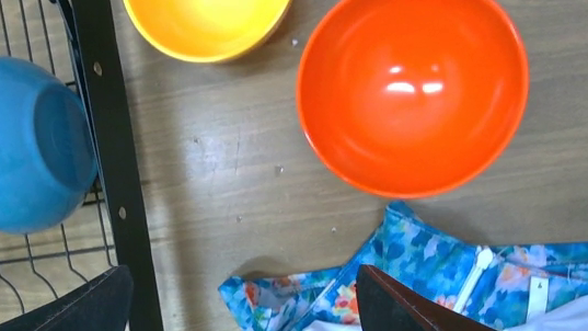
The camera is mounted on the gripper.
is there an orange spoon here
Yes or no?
No

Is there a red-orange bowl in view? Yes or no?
Yes

